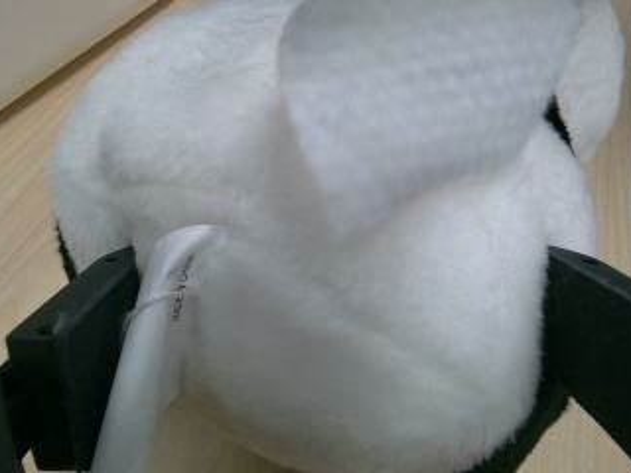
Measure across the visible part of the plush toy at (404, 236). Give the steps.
Actual span: about 11.3 cm
Endpoints: (64, 236), (594, 236)
Span in pixels = 594 - 64 = 530 px
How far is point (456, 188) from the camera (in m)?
0.07
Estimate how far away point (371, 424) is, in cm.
6.8
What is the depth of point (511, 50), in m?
0.07
